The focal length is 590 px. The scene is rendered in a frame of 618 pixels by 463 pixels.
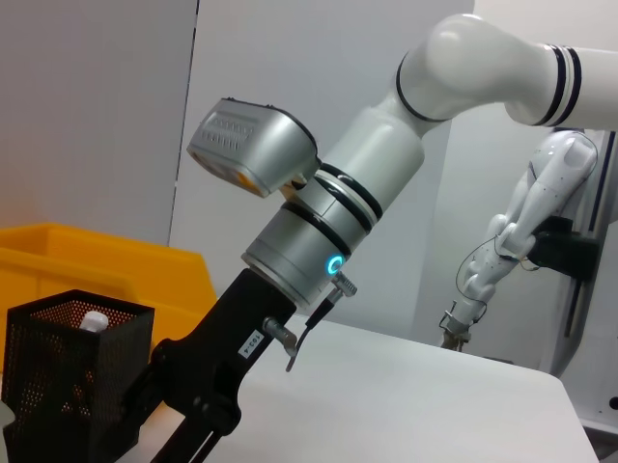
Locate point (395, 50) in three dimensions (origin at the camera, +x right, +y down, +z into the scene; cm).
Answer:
(13.1, -26.1, 83.8)

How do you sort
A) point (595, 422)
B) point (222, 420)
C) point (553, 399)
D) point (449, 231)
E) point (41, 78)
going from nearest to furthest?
1. point (222, 420)
2. point (41, 78)
3. point (553, 399)
4. point (595, 422)
5. point (449, 231)

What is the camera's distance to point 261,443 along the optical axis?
49.6cm

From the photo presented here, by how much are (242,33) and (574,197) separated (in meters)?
1.47

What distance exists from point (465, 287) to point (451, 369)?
4.078 feet

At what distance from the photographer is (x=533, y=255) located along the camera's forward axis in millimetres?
1967

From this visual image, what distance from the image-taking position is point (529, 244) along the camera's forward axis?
1869 millimetres

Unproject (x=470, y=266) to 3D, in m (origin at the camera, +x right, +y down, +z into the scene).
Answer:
(0.566, 0.111, 1.995)

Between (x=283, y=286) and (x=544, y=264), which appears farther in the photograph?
(x=544, y=264)

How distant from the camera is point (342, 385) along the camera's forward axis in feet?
2.13

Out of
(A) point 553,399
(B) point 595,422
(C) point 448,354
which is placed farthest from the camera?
(B) point 595,422

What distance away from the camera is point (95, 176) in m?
0.73

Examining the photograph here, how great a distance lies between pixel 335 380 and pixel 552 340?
161.9 centimetres

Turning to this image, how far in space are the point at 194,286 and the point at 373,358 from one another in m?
0.26

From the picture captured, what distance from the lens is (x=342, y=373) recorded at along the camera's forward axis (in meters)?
0.68

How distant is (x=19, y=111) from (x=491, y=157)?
213.4 cm

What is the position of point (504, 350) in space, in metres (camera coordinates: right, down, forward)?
(0.856, 0.497, 2.522)

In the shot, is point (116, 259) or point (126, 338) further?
point (116, 259)

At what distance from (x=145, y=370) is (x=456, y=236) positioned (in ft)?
7.31

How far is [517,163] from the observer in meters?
2.42

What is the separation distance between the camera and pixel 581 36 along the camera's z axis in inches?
90.21

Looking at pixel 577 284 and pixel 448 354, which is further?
pixel 577 284

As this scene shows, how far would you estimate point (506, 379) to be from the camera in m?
0.76
